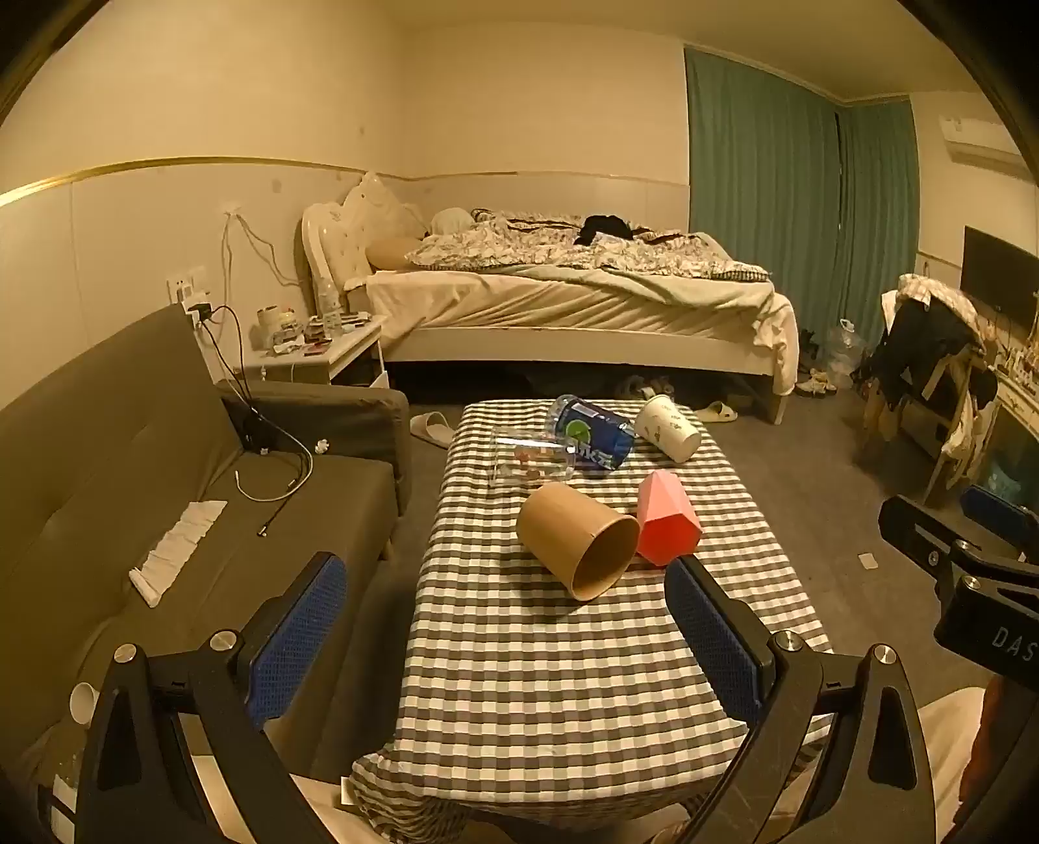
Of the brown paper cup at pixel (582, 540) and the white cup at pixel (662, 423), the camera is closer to the brown paper cup.
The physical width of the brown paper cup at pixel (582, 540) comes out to 7.4 cm.
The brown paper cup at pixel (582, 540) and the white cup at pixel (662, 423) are 27.8 cm apart.
